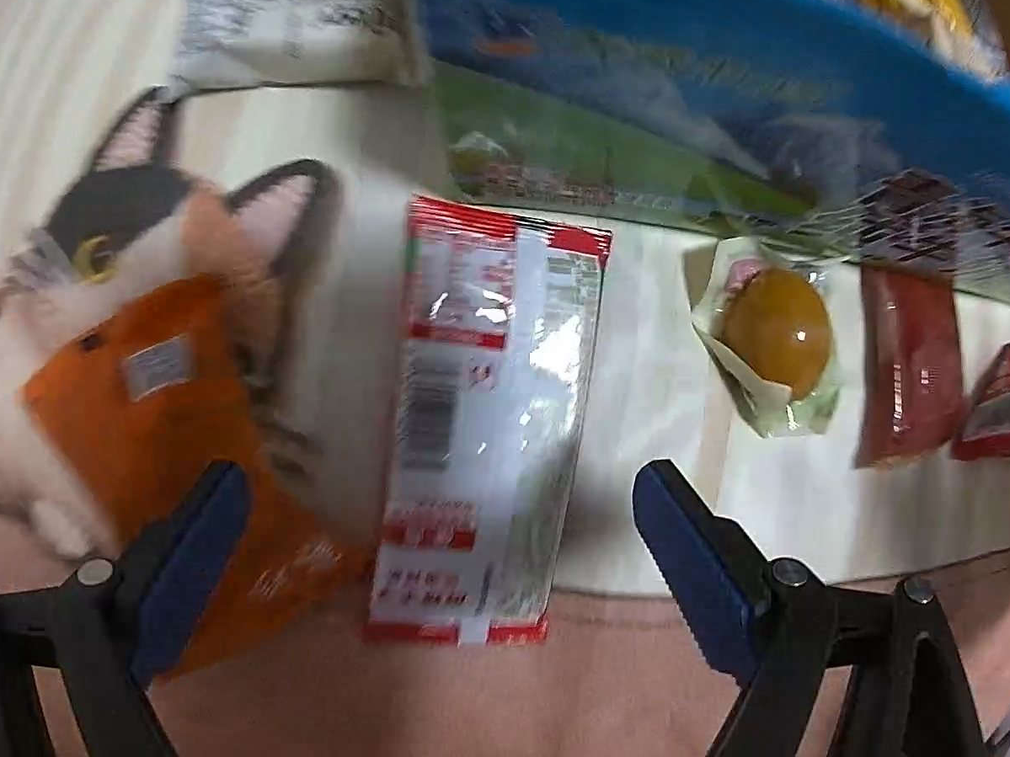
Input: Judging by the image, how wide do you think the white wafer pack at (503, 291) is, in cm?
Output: 5.3 centimetres.
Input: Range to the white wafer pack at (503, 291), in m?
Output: 0.144 metres.
